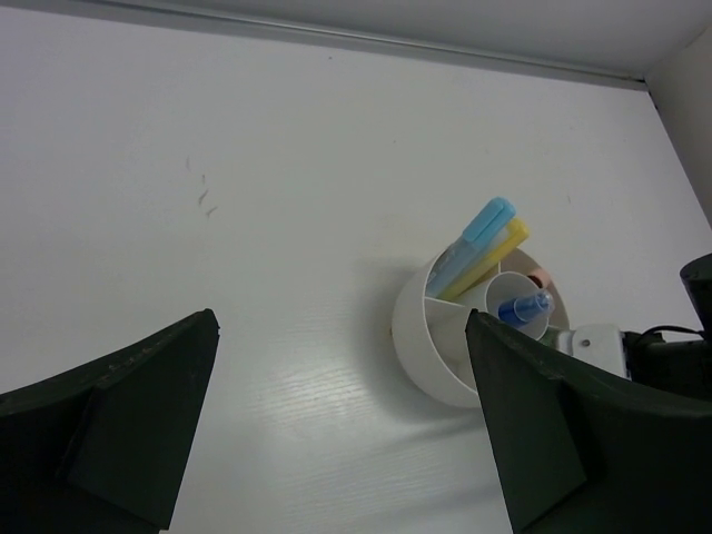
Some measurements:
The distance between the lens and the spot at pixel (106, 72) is 0.440 m.
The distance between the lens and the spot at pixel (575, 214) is 0.587 m.
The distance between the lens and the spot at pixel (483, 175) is 0.557 m.
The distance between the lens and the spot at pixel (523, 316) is 0.335 m.
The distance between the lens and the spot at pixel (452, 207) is 0.522 m.
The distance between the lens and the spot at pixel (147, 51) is 0.465 m.
